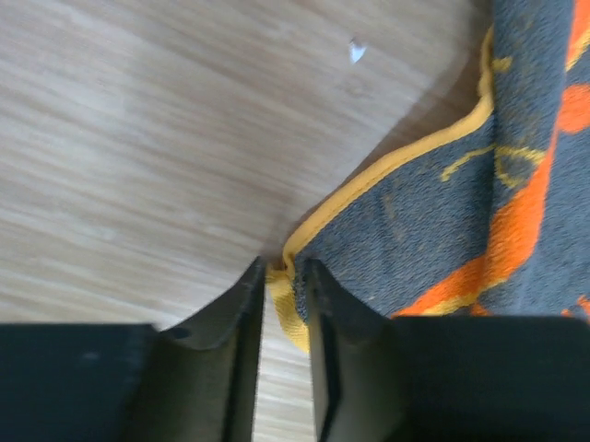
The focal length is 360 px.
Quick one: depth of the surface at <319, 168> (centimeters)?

13.5 cm.

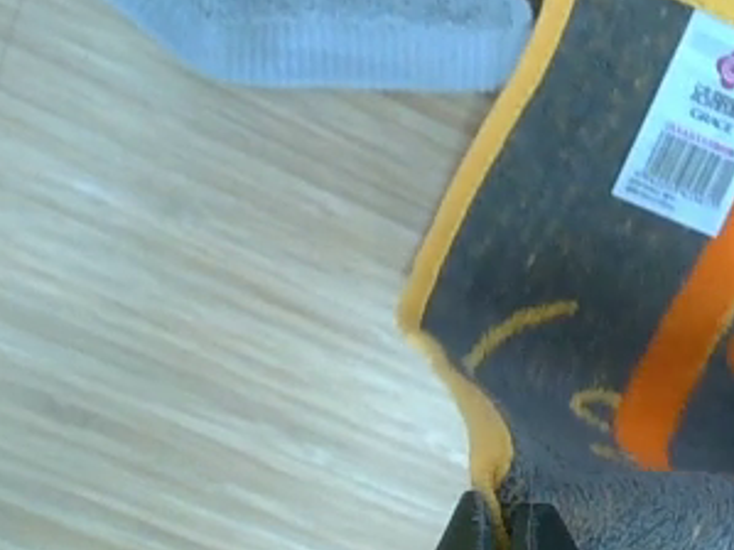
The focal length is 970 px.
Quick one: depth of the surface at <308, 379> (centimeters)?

27.3 cm.

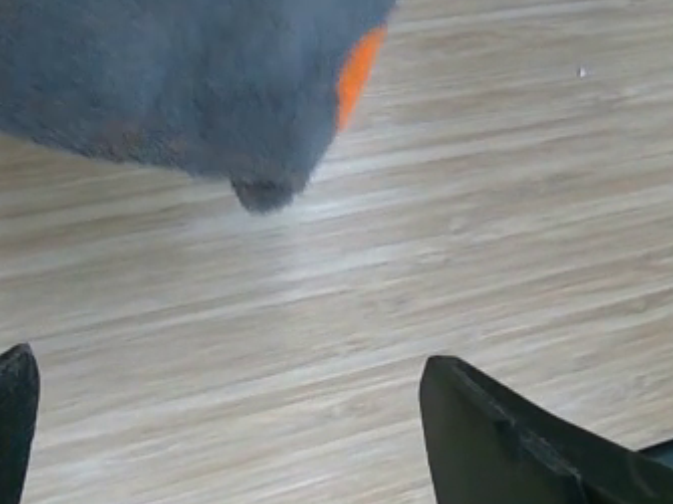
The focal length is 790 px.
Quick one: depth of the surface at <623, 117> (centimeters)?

25.2 cm.

